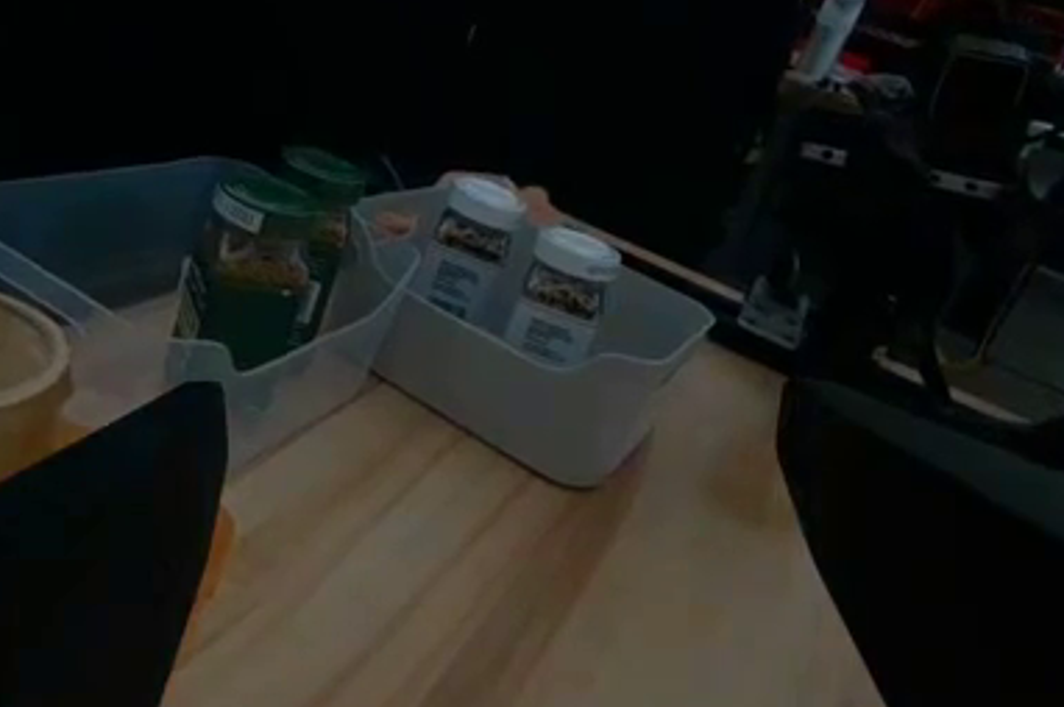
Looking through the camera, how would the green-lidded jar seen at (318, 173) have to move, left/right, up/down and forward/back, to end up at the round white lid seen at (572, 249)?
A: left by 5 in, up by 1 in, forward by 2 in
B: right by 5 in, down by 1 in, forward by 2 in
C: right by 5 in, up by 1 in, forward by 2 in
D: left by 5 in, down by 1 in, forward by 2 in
B
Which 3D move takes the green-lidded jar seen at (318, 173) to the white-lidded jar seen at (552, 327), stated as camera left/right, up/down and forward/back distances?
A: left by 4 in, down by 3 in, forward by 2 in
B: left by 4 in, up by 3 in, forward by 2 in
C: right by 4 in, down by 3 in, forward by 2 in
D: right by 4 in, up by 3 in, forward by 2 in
C
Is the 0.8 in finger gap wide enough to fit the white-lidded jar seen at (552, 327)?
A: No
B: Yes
A
